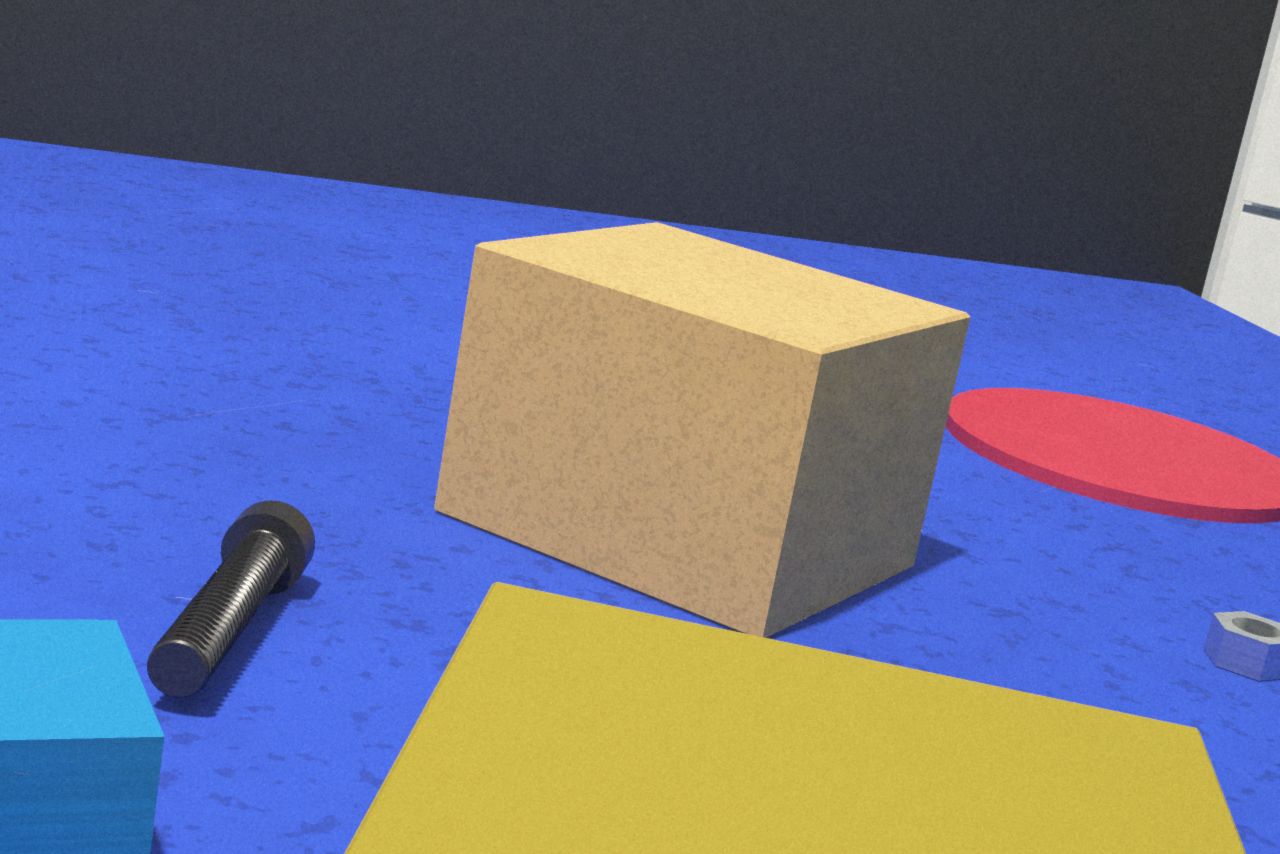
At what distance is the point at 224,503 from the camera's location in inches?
16.05

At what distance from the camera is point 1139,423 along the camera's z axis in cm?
59.7

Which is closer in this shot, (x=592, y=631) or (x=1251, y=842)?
(x=592, y=631)

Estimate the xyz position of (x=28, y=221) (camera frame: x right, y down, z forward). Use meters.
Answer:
(-0.185, -0.062, 0.611)

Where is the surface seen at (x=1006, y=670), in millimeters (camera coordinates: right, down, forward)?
(72, 48, 396)

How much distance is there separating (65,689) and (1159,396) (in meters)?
0.48

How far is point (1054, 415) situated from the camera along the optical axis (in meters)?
0.59

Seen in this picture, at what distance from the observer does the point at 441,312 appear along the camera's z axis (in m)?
0.59

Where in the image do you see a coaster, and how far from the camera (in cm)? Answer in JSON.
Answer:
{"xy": [1120, 454], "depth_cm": 55.8}

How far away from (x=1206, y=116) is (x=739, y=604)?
0.54 m

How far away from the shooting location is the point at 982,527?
1.587ft

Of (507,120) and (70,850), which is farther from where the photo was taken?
(507,120)

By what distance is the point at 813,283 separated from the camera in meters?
0.43

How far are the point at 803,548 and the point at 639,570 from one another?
1.31 inches

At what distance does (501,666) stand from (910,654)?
0.14 meters

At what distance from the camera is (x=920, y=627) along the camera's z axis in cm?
41.0

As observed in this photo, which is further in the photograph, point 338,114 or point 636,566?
point 338,114

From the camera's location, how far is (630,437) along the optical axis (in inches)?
15.56

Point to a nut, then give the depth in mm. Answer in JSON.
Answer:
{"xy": [1245, 645], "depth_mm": 415}
